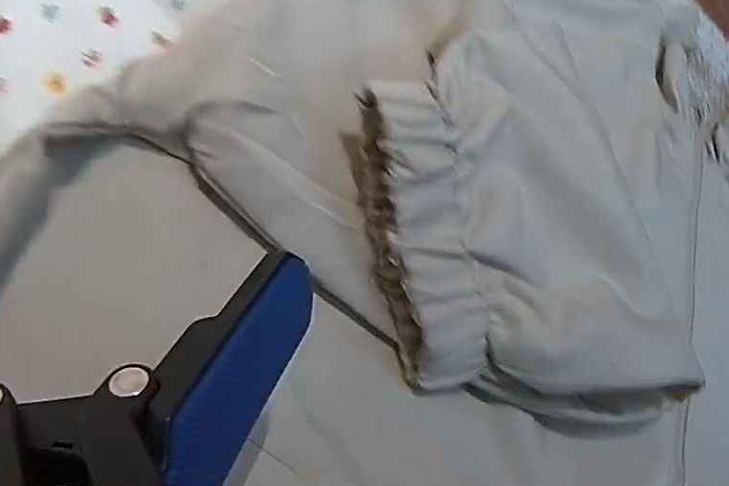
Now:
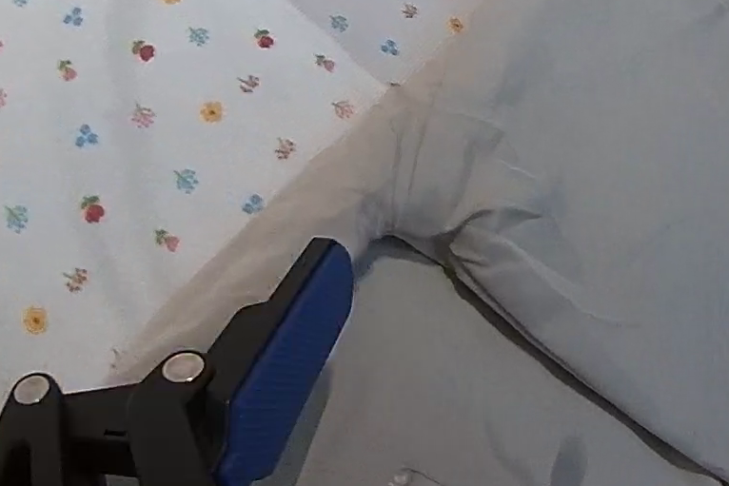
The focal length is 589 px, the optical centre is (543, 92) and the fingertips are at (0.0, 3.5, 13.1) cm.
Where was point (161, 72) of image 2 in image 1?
[15, 45]
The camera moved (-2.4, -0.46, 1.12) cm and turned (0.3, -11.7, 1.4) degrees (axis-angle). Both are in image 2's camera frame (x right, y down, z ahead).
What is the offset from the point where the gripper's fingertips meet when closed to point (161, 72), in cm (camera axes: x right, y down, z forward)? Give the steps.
Same point in image 1: (15, 45)
Lens distortion: too large to triangulate
Depth: about 14.8 cm
Right of the camera: about -11.4 cm
Down from the camera: about -0.6 cm
From the fingertips = (right, down, depth) - fingertips = (-11.4, -0.6, 14.8) - (0.0, 3.5, 13.1) = (-11.4, -4.1, 1.7) cm
Between the fingers? no
